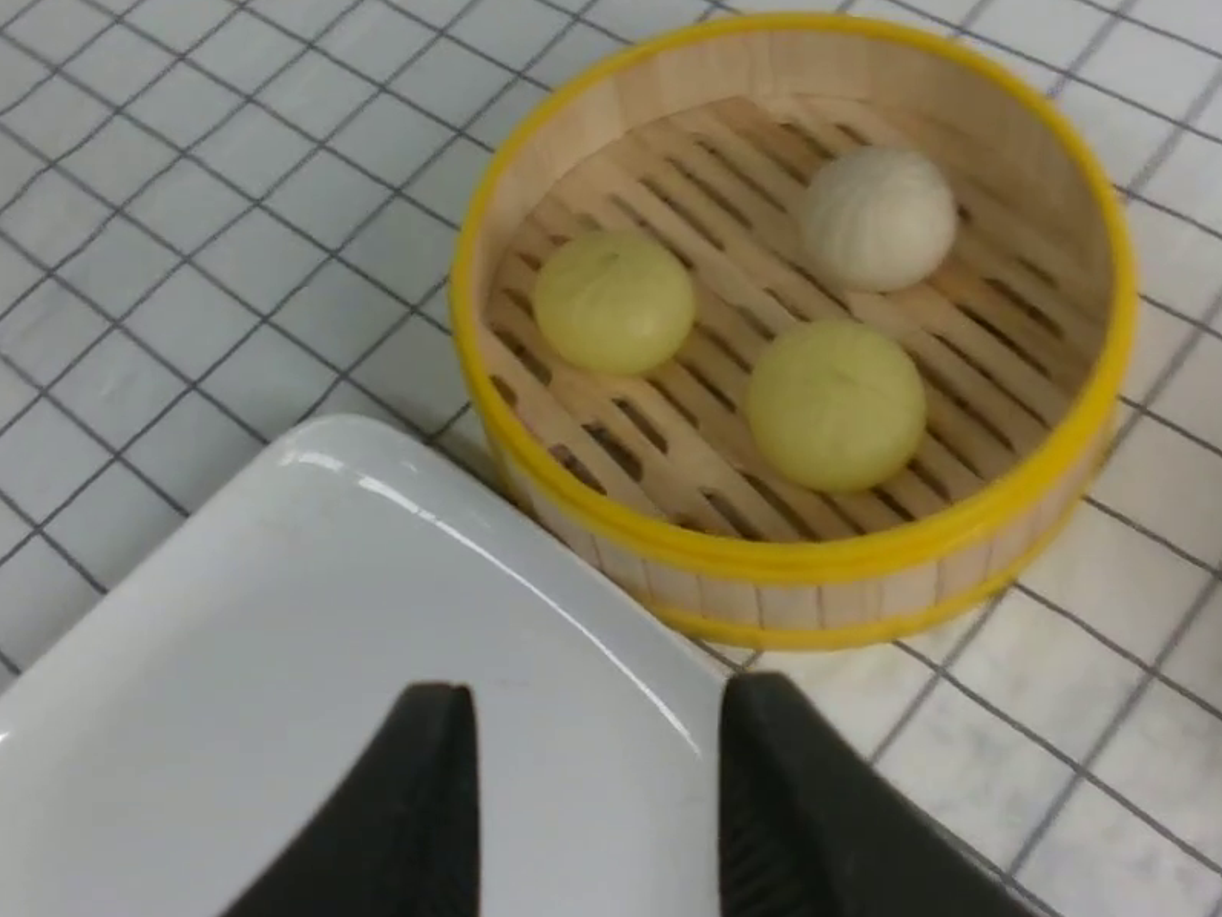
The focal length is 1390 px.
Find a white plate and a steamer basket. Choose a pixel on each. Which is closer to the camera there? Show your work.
White plate: pixel (356, 578), depth: about 49.7 cm
Steamer basket: pixel (675, 149), depth: about 54.8 cm
Depths: 49.7 < 54.8
Closer: white plate
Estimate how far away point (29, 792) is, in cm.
47.3
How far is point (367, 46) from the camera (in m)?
0.664
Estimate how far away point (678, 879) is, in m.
0.424
